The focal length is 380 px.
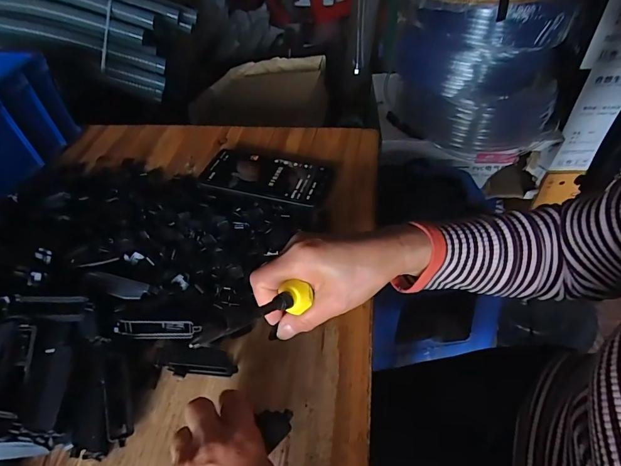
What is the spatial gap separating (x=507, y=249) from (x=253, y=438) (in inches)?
9.87

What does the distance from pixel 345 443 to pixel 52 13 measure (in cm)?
92.6

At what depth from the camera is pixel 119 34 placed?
763 mm

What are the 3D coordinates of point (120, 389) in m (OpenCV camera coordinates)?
(-0.157, 0.129, 0.313)

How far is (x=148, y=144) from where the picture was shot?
1.882 feet

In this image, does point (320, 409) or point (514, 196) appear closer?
point (320, 409)

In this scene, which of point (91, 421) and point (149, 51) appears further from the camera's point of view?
point (149, 51)

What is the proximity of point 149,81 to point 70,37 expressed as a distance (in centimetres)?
15.5

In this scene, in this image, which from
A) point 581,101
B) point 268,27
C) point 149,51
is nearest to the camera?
point 149,51

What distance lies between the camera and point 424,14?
790mm

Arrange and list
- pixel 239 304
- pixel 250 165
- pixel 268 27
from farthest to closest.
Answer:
pixel 268 27 > pixel 250 165 > pixel 239 304

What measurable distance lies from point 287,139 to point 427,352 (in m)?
0.650

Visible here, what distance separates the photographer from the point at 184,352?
0.337 meters

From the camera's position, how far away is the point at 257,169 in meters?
0.491

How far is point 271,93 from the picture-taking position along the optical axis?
3.649 feet

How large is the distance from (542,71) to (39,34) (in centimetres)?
102.7

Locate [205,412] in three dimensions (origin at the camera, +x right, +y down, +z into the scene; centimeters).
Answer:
(-7.0, 11.9, 25.2)

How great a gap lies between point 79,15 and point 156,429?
824 millimetres

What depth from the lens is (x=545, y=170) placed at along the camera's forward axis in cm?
98.2

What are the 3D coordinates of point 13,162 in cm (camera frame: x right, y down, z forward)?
(-39.9, -9.5, 50.9)

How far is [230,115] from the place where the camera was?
117.5 cm

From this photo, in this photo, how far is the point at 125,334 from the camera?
338 mm

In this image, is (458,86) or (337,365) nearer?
(337,365)
